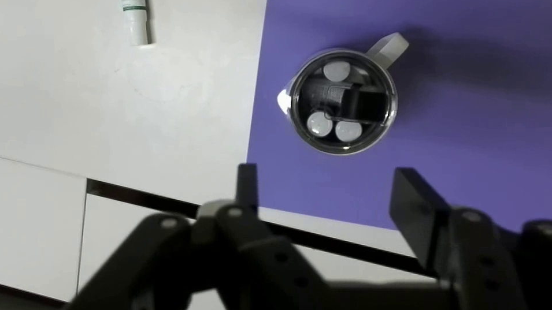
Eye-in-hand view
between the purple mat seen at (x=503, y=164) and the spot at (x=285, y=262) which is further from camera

purple mat seen at (x=503, y=164)

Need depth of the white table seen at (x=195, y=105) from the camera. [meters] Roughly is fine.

0.45

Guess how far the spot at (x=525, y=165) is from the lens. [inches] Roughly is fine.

17

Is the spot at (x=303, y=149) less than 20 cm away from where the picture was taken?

no

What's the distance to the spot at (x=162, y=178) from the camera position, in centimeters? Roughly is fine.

48

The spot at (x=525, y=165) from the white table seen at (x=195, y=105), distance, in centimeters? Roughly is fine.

34

